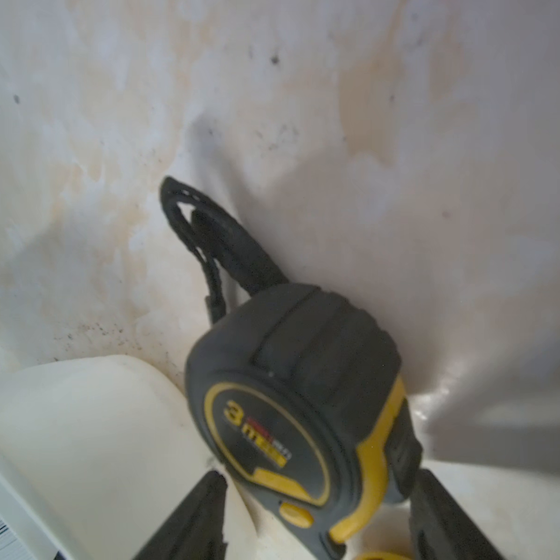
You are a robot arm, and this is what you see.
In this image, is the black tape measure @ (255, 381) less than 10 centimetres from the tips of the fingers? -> Yes.
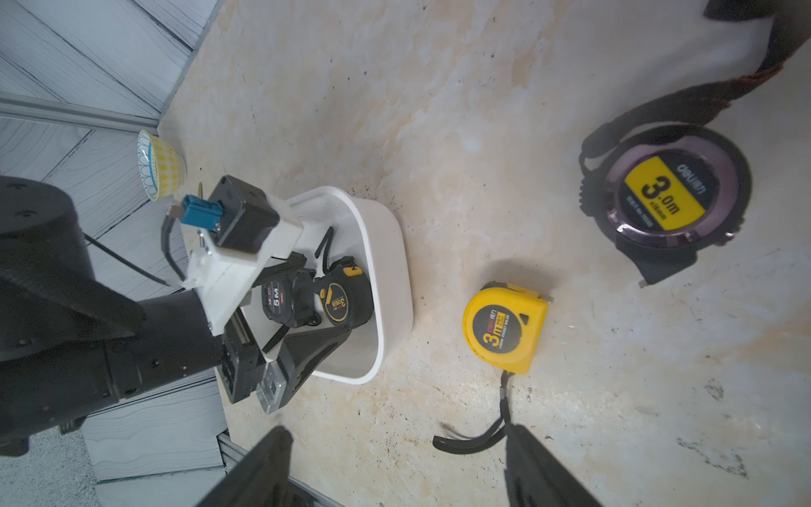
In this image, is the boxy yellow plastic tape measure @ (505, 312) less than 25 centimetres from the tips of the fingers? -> Yes.
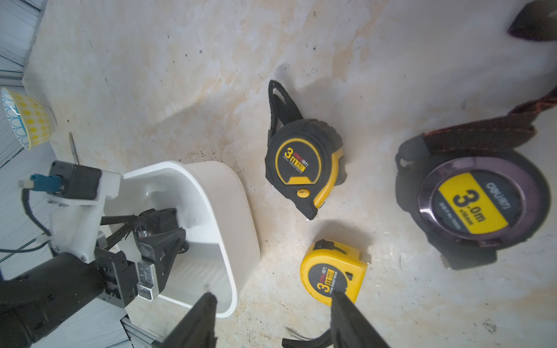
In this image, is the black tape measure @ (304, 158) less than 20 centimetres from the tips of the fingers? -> Yes.
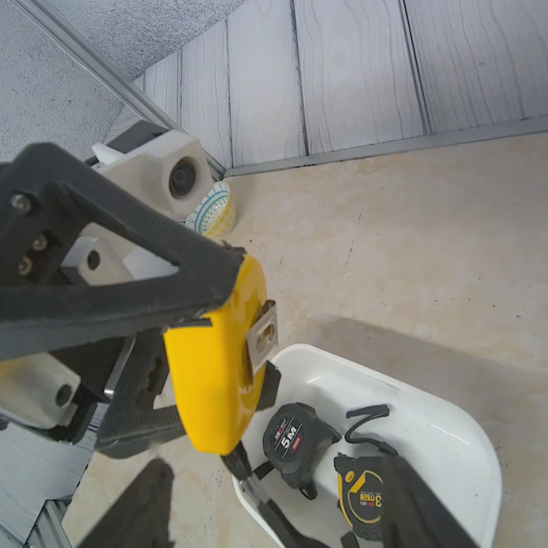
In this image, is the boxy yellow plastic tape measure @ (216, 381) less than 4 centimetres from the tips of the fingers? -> Yes.
